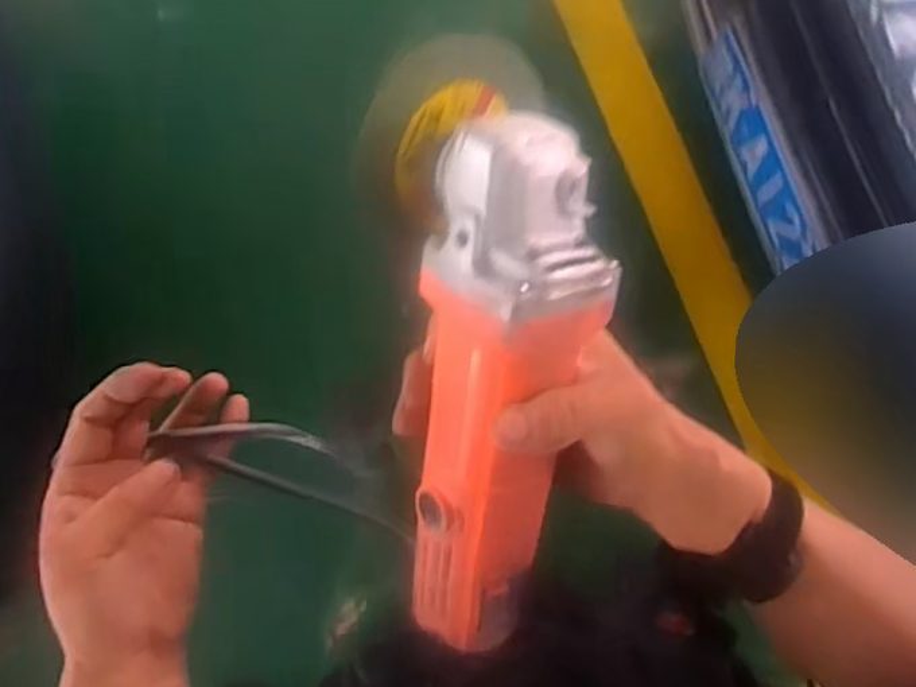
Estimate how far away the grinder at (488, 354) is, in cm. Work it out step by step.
Opposite edges: (439, 37), (503, 638)
Actual span ≈ 27.0 cm
Span in pixels = sqrt((503 - 439)^2 + (638 - 37)^2) = 604 px
Focal length ≈ 800 px
Depth = focal length * actual span / span in pixels = 800 * 27.0 / 604 = 35.8 cm
